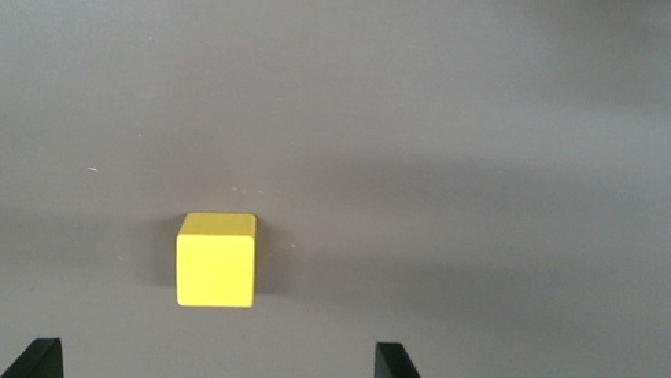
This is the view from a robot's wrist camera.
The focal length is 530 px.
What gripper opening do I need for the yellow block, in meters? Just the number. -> 0.049
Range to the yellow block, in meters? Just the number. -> 0.337
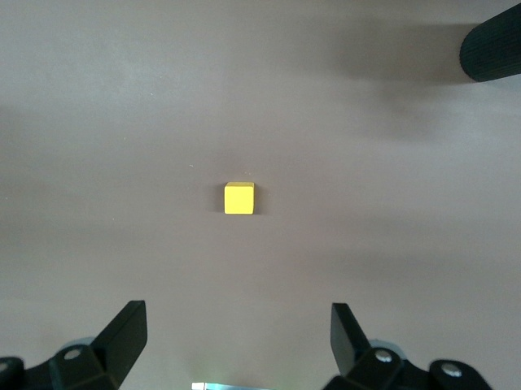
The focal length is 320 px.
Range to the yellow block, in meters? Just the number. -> 0.544
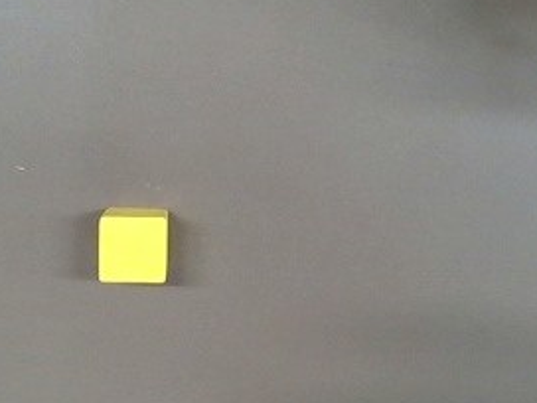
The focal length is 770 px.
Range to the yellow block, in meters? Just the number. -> 0.559
